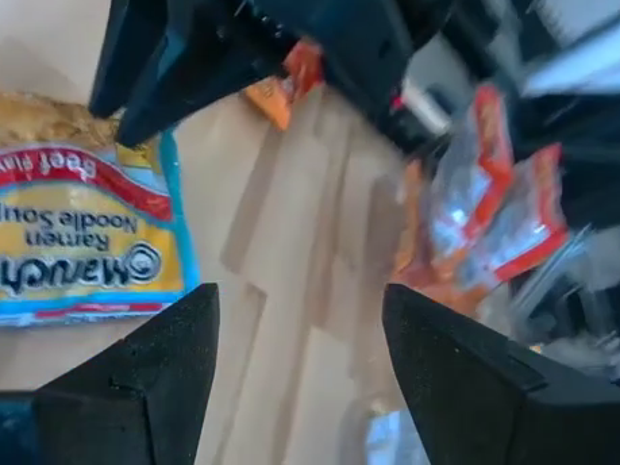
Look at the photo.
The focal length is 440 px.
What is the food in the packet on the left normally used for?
Making a quick hot meal

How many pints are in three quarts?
There are six pints in three quarts.

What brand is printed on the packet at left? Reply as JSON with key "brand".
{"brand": "Maruchan"}

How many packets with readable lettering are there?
There is one packet with readable lettering.

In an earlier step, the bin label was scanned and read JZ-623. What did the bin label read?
The bin label read JZ-623.

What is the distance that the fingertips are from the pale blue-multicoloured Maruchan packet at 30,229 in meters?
Approximately 0.132 m

